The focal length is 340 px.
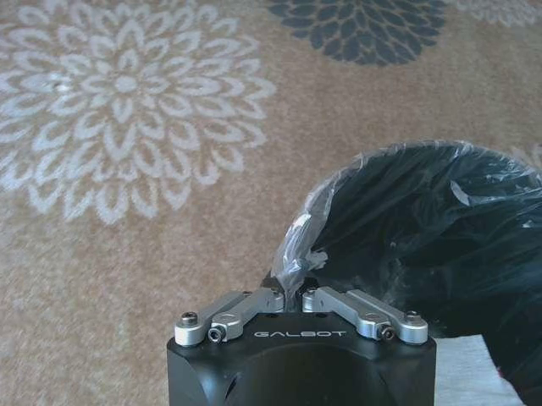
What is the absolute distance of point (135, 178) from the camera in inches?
17.75

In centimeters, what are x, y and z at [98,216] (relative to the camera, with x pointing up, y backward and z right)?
(-1.2, -42.5, -22.3)

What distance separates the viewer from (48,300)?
38.3 cm

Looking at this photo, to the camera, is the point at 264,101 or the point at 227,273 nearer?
the point at 227,273

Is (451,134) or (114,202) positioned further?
(451,134)

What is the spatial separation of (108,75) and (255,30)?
0.256 meters

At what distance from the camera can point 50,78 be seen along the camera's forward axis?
1.597 feet

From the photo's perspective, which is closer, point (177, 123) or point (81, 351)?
point (81, 351)

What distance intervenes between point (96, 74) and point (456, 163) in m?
0.509

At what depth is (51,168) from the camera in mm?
439

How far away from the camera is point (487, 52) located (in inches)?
25.25

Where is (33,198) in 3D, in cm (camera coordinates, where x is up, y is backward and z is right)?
(1.2, -42.2, -30.5)

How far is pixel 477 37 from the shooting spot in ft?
2.142

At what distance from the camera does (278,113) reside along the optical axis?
522 millimetres

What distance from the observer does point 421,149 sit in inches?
8.29

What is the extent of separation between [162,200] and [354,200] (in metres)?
0.299

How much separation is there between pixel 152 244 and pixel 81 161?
153 millimetres

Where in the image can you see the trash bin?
(423, 238)
